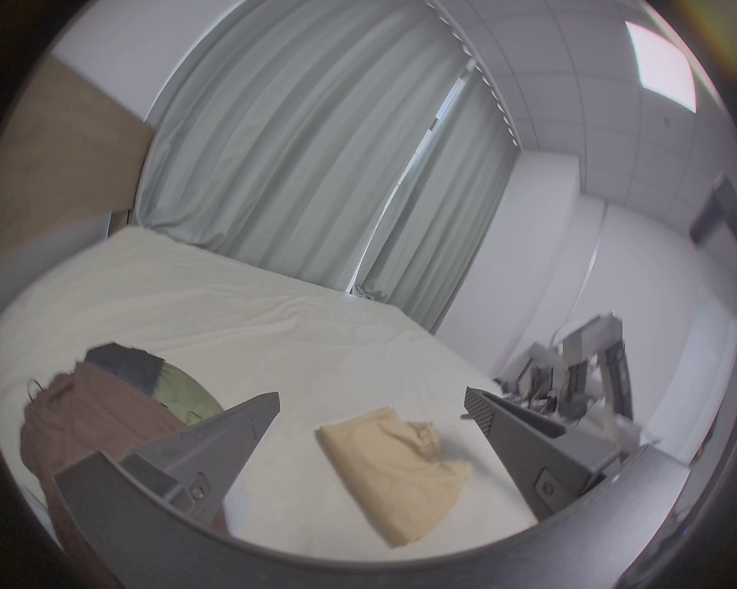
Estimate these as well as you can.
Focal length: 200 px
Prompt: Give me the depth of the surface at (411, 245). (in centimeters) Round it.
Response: 159 cm.

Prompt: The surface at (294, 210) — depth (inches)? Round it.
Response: 42 in.

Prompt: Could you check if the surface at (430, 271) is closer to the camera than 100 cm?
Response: No.

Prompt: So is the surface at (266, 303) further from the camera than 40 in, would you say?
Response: No.

